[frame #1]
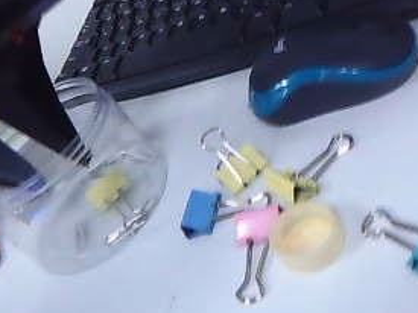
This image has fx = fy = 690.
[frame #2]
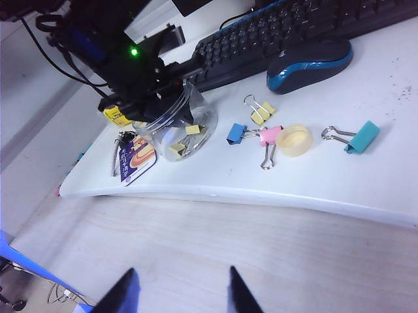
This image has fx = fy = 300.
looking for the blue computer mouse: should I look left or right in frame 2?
right
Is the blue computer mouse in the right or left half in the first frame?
right
